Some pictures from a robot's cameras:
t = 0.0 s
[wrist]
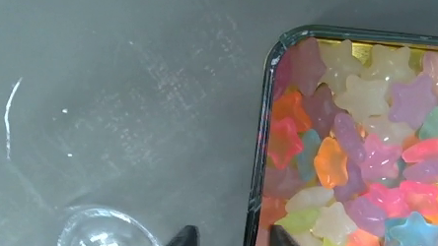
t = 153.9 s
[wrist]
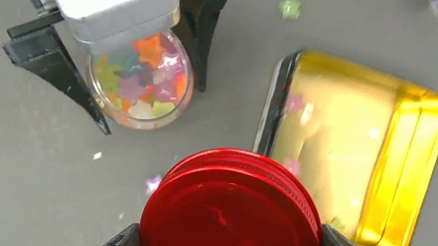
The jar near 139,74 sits two hundred sixty-one millimetres from the camera.
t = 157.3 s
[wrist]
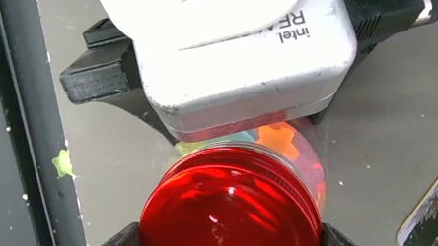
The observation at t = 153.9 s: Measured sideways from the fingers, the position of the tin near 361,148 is one hundred thirty-one millimetres right.
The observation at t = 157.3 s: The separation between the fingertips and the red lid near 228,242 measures fifteen millimetres.
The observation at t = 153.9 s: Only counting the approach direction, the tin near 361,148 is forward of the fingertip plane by two hundred ten millimetres.
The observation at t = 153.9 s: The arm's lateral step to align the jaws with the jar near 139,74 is sixty-six millimetres left.
